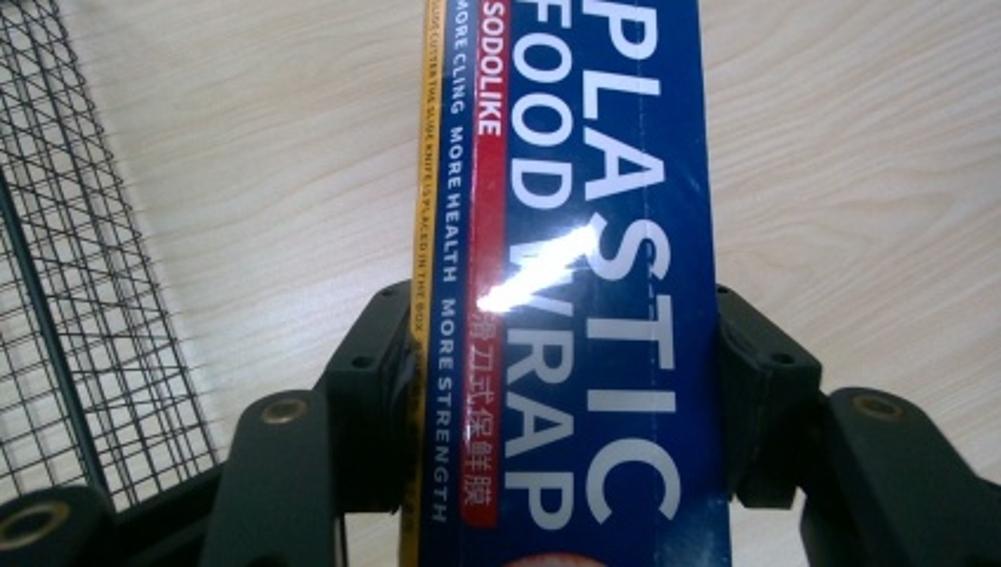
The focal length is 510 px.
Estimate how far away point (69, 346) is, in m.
0.226
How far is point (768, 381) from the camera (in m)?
0.071
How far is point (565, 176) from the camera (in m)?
0.087
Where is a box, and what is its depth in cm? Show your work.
Position in the image: (565, 412)
Opposite edges: (414, 283), (714, 283)
Size in pixels = 714 − 414 = 300 px
Actual size ≈ 5.0 cm
Depth = focal length × actual size / size in pixels = 510 × 5.0 / 300 = 8.5 cm
